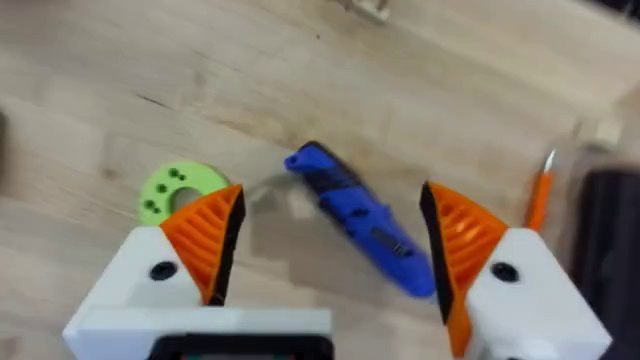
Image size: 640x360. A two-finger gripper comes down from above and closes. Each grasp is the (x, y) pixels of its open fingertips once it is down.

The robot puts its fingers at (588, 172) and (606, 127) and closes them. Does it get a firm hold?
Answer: No

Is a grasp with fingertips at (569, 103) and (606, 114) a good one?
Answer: No

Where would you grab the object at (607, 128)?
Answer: [[589, 160], [608, 116]]

